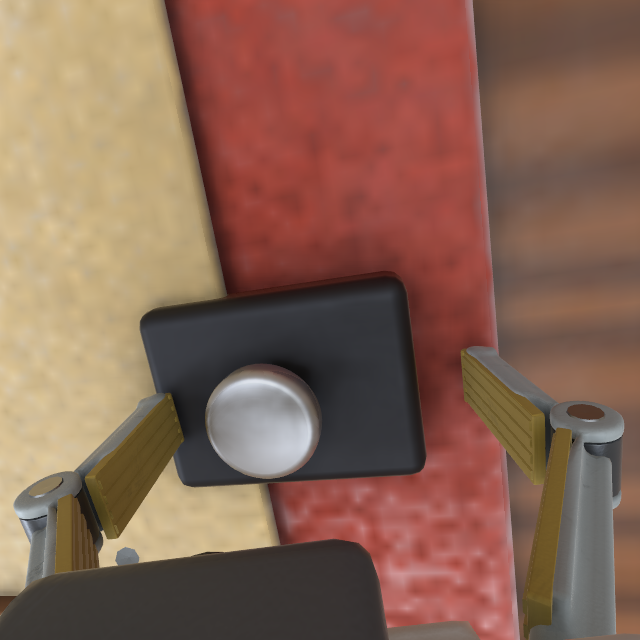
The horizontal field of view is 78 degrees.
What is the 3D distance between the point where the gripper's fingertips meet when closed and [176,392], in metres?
0.06

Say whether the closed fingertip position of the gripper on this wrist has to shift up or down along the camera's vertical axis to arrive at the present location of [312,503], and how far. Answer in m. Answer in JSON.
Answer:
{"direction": "down", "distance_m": 0.062}

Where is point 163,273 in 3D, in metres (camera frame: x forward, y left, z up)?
(0.176, 0.070, 0.021)

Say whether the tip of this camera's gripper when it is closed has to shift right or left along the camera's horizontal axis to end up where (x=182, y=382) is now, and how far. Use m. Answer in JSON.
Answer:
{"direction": "left", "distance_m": 0.060}

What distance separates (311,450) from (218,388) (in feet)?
0.13

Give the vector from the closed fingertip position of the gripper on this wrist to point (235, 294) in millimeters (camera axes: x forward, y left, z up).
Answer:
(11, 38, 47)

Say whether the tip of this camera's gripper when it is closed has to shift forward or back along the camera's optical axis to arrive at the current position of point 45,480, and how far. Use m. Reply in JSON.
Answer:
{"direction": "back", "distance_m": 0.050}

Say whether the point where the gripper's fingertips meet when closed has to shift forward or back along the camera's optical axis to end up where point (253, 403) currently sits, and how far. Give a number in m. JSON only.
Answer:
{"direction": "back", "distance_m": 0.028}

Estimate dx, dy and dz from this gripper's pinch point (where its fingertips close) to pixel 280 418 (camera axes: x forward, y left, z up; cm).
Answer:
(-2.9, 1.3, 0.0)

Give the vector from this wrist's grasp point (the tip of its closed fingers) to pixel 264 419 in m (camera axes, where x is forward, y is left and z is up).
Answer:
(-0.028, 0.019, -0.001)

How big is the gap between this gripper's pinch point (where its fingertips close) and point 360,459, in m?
0.03

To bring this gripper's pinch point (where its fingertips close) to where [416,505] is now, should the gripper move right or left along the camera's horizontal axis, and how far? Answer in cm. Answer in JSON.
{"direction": "right", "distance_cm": 5.0}

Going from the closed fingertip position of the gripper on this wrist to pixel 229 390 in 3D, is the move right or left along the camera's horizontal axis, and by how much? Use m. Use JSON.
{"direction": "left", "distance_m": 0.031}

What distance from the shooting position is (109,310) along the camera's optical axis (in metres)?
0.18

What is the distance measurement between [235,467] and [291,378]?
0.04 metres

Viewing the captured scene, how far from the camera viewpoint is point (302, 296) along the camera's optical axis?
160 mm

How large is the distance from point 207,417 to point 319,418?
4.2cm

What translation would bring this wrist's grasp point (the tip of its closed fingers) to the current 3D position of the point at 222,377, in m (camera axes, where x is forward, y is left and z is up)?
(0.002, 0.041, 0.010)

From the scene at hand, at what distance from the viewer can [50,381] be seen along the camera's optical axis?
0.650ft

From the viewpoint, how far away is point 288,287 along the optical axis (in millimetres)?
173
